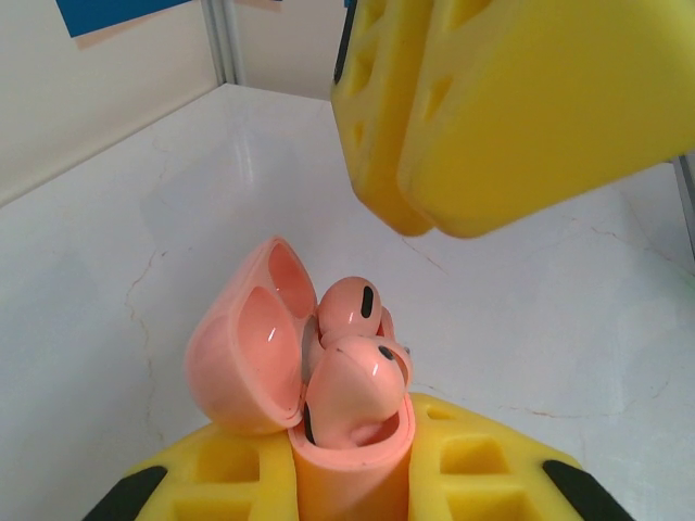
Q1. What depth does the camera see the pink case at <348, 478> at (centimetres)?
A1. Around 6 centimetres.

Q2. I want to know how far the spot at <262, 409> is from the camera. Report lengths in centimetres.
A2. 6 centimetres.

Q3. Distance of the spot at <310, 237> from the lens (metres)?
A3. 0.44 metres or so.

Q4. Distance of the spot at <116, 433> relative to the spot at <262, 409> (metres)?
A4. They're about 0.28 metres apart.

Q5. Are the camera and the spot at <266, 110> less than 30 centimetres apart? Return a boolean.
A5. False

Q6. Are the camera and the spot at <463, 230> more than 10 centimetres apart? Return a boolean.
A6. False

